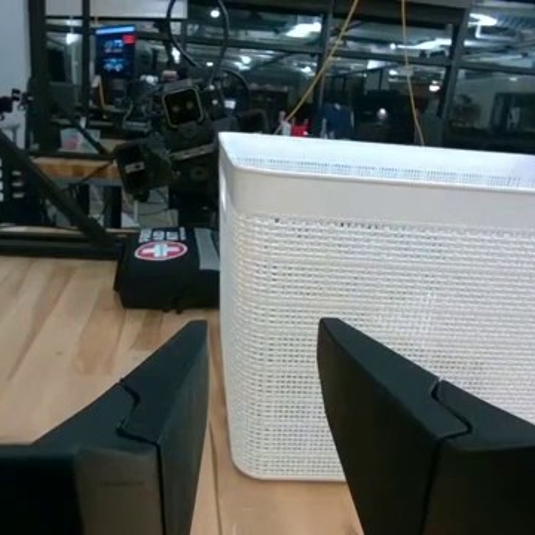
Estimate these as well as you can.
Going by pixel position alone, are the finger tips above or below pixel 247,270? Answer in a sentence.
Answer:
In the 2D image, the finger tips are below pixel 247,270.
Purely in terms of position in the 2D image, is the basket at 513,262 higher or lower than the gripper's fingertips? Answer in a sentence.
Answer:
The basket at 513,262 is higher in the 2D image.
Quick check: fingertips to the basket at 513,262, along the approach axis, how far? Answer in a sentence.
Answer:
Only counting the approach direction, the basket at 513,262 is forward of the fingertip plane by 12.6 cm.
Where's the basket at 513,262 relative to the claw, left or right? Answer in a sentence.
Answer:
Relative to my fingers, the basket at 513,262 is on my right.
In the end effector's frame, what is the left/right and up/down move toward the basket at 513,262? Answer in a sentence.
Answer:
The alignment correction needed for the basket at 513,262 in the gripper's own frame is 12.9 cm to the right and 2.6 cm down.
